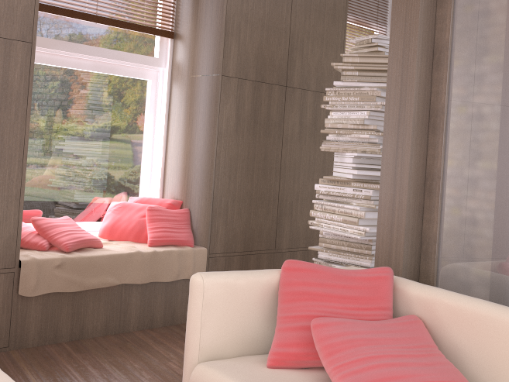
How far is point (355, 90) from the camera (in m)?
4.614
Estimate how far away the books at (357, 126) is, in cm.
462.2
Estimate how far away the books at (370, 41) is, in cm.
458.7
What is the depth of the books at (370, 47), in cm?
459.6
